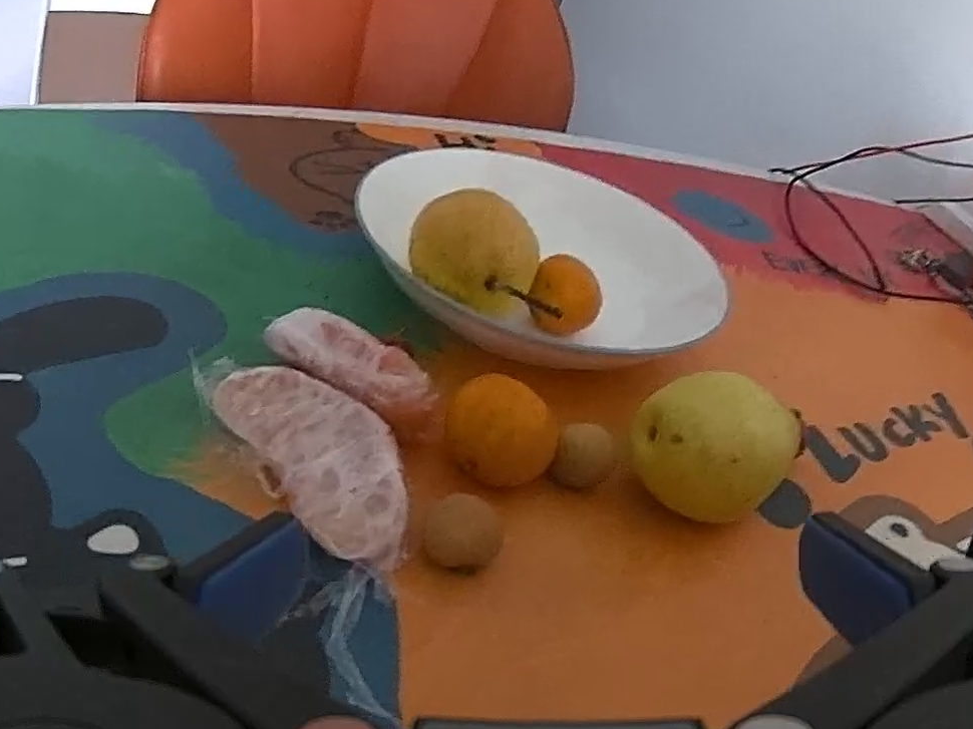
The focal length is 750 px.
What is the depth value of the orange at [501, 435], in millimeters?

266 millimeters

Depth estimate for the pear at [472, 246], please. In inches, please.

12.5 inches

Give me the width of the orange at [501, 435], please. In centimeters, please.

4.4 centimeters

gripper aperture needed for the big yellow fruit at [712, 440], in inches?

2.4 inches

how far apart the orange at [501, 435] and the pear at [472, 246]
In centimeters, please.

9.1 centimeters

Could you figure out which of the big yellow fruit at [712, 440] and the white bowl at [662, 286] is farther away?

the white bowl

